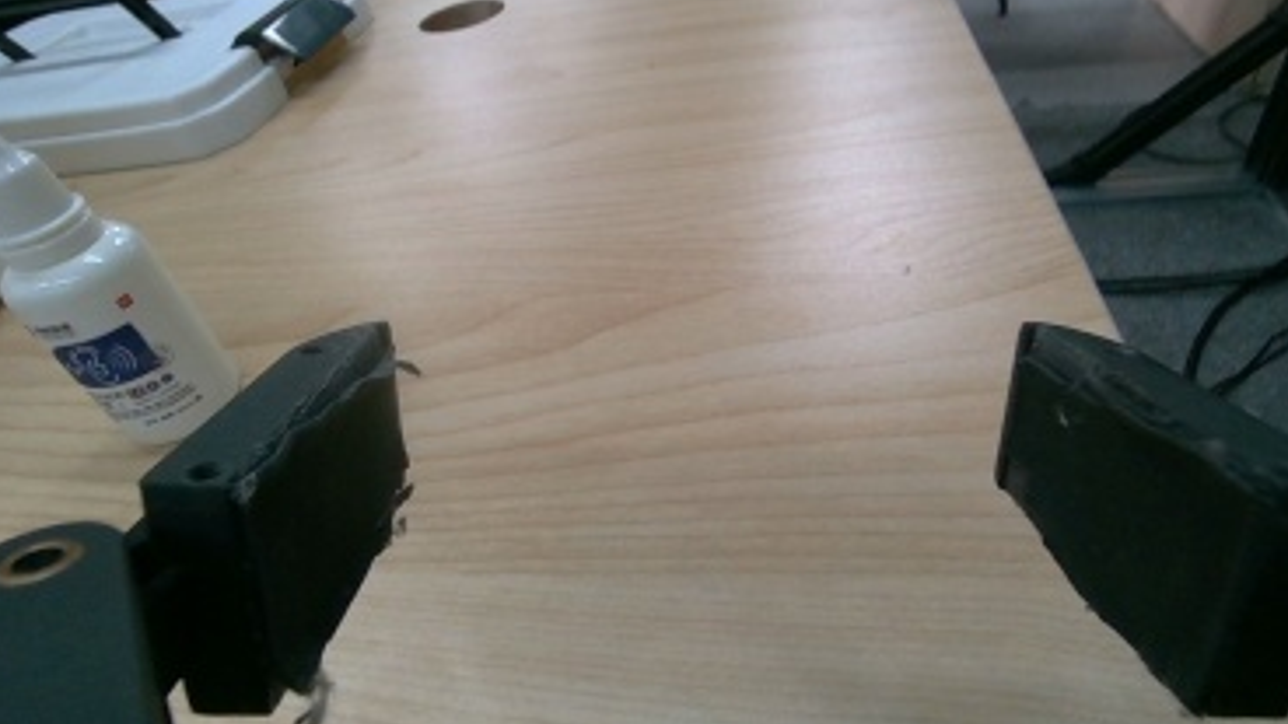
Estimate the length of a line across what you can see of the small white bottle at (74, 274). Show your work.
True span ≈ 2.8 cm
Opposite edges: (25, 320), (125, 228)
Span in pixels = √((125 - 25)² + (320 - 228)²) = 136 px
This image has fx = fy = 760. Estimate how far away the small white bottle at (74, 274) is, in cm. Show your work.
Distance from the camera = focal length · true span / span in pixels = 760 · 2.8 / 136 = 15.6 cm
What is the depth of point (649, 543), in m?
0.147
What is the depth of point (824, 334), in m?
0.182
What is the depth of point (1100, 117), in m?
1.306
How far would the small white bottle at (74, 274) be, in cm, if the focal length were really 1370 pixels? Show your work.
Distance from the camera = focal length · true span / span in pixels = 1370 · 2.8 / 136 = 28.2 cm
